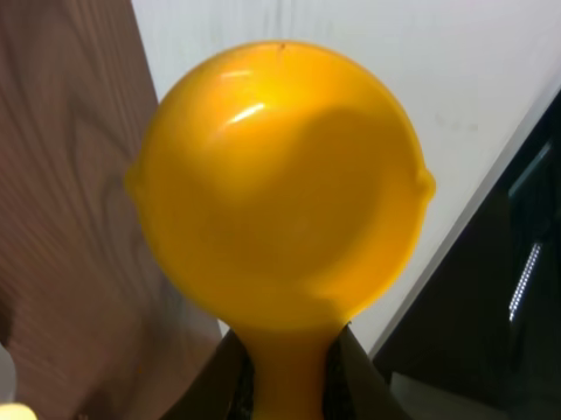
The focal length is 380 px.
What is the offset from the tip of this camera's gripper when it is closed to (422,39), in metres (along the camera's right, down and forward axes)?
(0.102, -0.160, 0.179)

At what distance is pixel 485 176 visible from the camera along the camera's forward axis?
346 mm

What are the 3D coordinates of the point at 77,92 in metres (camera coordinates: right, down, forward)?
(-0.172, -0.100, 0.327)

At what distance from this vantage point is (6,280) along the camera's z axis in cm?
31.5

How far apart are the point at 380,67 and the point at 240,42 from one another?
12.2 cm

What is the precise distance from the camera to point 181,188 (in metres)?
0.090

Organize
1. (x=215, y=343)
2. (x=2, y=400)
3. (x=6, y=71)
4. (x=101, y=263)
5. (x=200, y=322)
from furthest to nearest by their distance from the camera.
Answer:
1. (x=215, y=343)
2. (x=200, y=322)
3. (x=101, y=263)
4. (x=2, y=400)
5. (x=6, y=71)

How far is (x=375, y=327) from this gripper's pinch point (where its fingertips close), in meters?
0.649

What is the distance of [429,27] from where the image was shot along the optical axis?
26.6 cm

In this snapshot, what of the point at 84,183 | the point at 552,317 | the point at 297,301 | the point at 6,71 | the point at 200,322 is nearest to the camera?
the point at 297,301

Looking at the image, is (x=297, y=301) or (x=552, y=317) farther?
(x=552, y=317)

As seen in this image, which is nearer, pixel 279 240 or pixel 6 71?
pixel 279 240

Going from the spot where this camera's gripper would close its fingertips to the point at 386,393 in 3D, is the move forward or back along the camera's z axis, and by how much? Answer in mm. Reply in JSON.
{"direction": "back", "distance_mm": 32}

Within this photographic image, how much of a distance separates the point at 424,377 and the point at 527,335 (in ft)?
8.289

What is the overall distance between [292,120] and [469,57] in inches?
9.51

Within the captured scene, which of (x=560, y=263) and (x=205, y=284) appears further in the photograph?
(x=560, y=263)

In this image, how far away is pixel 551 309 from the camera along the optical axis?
289.8 centimetres

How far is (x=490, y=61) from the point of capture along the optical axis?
268 mm

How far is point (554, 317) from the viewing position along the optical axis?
9.376ft

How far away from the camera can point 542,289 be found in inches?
117.92

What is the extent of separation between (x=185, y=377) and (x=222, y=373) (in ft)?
2.850

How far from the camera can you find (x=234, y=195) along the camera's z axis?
94mm

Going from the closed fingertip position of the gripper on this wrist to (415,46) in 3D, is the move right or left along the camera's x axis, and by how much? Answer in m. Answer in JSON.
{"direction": "right", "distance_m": 0.098}

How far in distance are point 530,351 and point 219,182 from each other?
3.557 meters

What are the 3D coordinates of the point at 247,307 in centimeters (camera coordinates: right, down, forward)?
(-0.7, 2.2, 8.6)

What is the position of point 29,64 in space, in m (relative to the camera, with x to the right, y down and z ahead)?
(-0.180, -0.105, 0.277)
